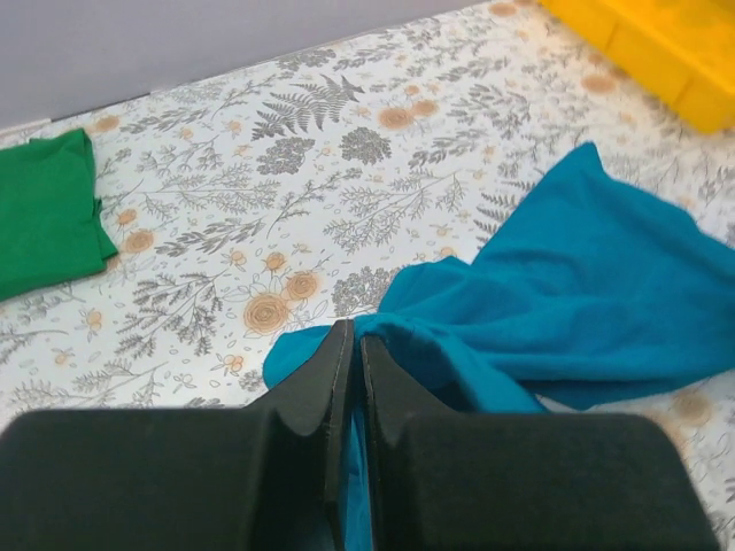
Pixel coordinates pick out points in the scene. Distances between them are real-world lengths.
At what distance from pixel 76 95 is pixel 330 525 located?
0.675 m

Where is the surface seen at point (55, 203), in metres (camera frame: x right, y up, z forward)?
(-0.307, 0.077, 0.451)

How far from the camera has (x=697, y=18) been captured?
623 mm

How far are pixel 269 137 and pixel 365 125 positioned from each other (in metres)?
0.114

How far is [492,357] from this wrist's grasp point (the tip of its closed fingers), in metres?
0.189

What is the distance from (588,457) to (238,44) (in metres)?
0.686

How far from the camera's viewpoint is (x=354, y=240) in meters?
0.441

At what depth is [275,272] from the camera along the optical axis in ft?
1.394

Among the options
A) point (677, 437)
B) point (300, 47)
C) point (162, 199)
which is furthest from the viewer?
point (300, 47)

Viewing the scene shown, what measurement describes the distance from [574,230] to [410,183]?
0.555ft

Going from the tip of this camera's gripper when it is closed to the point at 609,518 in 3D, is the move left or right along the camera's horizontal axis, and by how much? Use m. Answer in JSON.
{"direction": "right", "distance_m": 0.017}

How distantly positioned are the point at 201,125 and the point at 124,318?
0.260 m

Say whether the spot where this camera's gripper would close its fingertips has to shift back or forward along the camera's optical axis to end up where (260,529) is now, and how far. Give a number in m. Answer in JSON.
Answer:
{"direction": "back", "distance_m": 0.117}

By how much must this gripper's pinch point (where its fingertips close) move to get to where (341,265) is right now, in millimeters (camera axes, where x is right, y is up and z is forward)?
(-15, 31, 277)

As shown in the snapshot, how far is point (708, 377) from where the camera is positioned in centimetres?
35.4

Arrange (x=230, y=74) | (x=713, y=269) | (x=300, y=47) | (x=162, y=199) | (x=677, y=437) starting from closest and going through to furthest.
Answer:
(x=677, y=437) < (x=713, y=269) < (x=162, y=199) < (x=230, y=74) < (x=300, y=47)

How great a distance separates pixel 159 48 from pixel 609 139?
55.9 cm

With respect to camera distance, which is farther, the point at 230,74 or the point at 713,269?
the point at 230,74

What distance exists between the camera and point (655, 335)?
1.182 ft

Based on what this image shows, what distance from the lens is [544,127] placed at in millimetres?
519

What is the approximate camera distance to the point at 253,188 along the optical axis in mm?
482

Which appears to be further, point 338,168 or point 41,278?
point 338,168

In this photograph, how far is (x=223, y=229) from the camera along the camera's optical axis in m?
0.455

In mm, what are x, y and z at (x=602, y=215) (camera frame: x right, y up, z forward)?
(237, 63, 434)

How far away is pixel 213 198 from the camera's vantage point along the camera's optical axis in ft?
1.566

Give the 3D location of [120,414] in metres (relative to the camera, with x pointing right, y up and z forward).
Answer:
(-0.017, -0.010, 0.033)

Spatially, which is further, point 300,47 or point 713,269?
point 300,47
